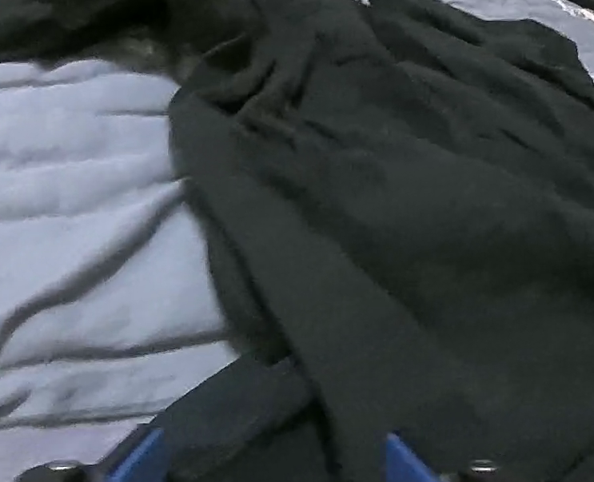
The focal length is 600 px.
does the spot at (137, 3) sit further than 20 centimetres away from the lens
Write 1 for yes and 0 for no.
1

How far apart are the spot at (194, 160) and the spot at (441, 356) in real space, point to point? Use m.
The distance is about 0.131 metres.

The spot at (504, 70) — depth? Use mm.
401 millimetres, roughly.

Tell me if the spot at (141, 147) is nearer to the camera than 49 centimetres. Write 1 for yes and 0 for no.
1

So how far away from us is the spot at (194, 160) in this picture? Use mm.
The camera is 251 millimetres from the spot at (194, 160).

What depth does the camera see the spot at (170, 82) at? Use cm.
33.7 centimetres from the camera.

